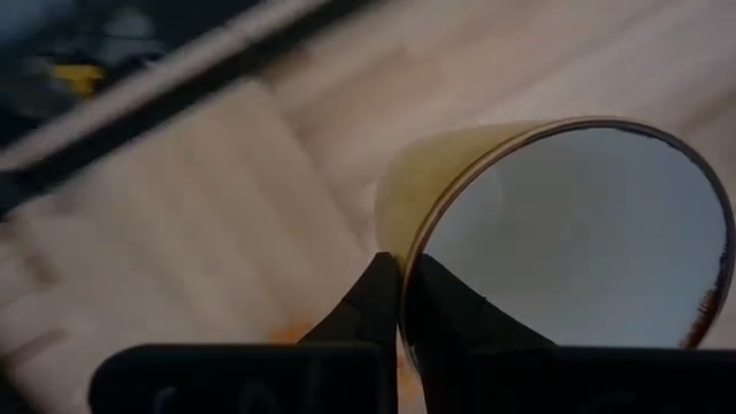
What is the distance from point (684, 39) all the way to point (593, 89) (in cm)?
11.7

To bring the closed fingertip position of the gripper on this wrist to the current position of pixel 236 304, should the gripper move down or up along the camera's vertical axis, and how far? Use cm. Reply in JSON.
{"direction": "down", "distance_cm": 5.6}

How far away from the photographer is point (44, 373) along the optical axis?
30.9 centimetres

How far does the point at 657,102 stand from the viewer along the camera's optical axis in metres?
0.383

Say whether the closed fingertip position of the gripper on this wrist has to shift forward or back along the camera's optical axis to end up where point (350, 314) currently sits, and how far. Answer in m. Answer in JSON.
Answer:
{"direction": "back", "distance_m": 0.042}

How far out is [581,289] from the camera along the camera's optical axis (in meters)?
0.135

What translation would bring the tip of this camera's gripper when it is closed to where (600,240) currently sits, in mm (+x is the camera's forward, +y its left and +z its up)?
(22, -72, 8)

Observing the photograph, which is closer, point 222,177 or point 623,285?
point 623,285

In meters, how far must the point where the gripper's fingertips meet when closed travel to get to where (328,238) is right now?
0.196

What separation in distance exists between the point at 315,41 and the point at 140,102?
15.0 centimetres

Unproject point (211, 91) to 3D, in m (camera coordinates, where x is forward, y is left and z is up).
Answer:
(0.300, 0.129, 0.096)

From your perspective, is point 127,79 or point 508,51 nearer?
point 127,79

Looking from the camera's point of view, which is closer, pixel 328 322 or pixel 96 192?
pixel 328 322

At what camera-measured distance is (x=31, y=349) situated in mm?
305

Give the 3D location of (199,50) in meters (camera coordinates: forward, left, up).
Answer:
(0.301, 0.139, 0.130)

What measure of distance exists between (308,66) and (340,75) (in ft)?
0.094

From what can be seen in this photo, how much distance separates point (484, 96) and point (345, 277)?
212mm

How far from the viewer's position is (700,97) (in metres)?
0.392

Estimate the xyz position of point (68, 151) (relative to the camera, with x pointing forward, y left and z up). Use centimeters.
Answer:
(28.6, 23.4, 4.6)

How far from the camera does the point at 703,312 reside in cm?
12.4

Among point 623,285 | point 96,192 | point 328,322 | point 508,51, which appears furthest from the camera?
point 508,51

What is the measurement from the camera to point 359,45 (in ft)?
1.072

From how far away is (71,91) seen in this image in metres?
0.290

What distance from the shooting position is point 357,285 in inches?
3.22

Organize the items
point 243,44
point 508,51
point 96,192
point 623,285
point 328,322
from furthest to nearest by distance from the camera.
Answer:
point 508,51
point 243,44
point 96,192
point 623,285
point 328,322

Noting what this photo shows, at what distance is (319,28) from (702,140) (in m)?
0.418
